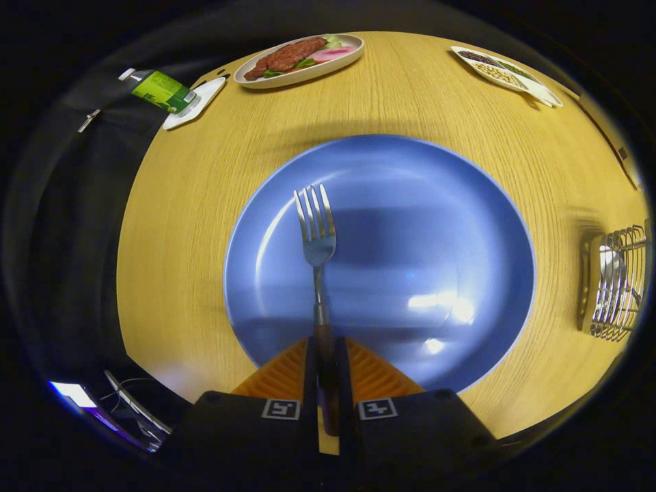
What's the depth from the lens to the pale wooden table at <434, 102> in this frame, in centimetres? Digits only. 15.4
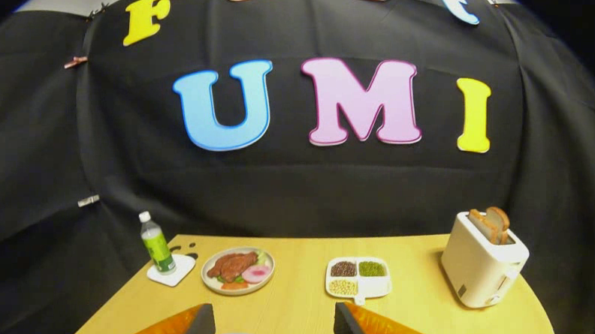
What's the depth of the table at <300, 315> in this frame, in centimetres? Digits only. 41.6
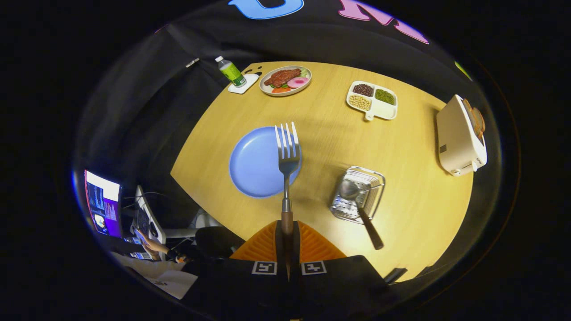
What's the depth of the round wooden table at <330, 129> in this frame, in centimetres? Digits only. 36.4
